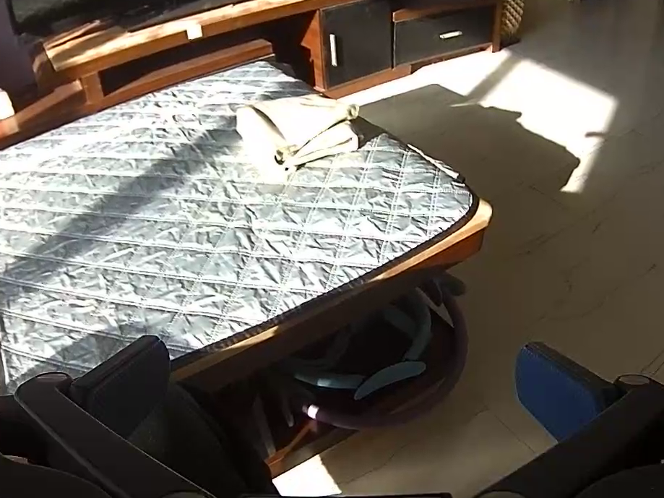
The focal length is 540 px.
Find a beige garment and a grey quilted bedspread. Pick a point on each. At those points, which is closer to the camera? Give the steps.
Beige garment: pixel (285, 135), depth ≈ 79.2 cm
Grey quilted bedspread: pixel (124, 223), depth ≈ 70.1 cm
Compare the depths: 70.1 < 79.2
Closer to the camera: grey quilted bedspread
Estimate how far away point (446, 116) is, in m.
1.768
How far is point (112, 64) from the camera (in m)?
1.347
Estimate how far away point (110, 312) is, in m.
0.570
